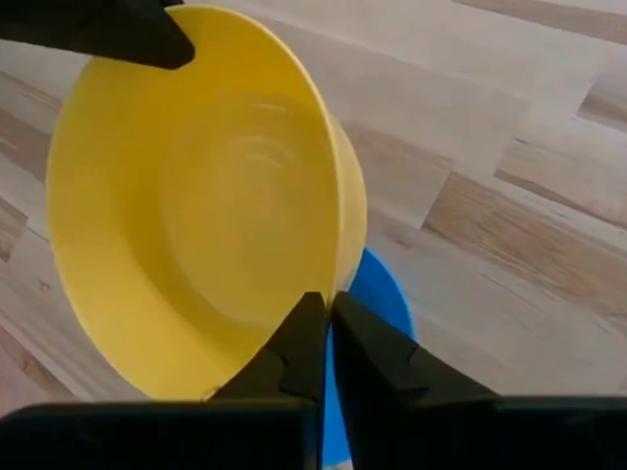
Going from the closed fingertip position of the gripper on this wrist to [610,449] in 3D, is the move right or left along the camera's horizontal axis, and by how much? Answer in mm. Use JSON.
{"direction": "right", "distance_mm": 21}

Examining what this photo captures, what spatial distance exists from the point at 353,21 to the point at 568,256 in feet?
0.634

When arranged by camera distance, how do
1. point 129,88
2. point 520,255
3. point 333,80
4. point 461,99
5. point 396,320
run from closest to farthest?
point 129,88
point 396,320
point 520,255
point 461,99
point 333,80

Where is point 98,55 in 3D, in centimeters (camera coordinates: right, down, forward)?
(-6.2, -5.2, 12.0)

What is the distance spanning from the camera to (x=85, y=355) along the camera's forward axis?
307 mm

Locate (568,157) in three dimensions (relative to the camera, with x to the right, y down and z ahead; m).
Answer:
(0.134, -0.041, 0.231)

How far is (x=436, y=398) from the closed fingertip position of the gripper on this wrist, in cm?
5.3

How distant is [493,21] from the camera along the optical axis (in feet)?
0.834

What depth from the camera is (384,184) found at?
0.259 meters

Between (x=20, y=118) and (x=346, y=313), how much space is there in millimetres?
409

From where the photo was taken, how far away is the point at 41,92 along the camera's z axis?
0.367m

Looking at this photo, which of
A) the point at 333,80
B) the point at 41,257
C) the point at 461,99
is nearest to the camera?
the point at 461,99

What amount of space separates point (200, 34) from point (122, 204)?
6.9 cm

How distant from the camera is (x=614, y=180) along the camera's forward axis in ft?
0.731

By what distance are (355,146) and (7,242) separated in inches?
12.11

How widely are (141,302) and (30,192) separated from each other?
27.4 centimetres

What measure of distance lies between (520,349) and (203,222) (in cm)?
17.3

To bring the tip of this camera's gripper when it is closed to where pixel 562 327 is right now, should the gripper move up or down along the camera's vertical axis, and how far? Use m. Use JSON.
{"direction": "down", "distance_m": 0.027}

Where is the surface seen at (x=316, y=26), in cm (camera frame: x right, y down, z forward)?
(0.2, -14.2, 29.1)

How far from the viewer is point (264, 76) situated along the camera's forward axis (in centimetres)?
13.8

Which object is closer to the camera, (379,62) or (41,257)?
(379,62)

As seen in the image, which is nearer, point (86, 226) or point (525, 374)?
point (86, 226)

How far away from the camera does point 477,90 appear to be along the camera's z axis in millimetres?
251

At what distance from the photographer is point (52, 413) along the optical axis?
34 millimetres

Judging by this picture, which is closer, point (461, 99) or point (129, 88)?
point (129, 88)

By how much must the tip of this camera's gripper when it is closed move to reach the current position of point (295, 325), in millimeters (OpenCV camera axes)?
(-8, -1, -25)

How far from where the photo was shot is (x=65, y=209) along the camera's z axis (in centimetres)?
14.4
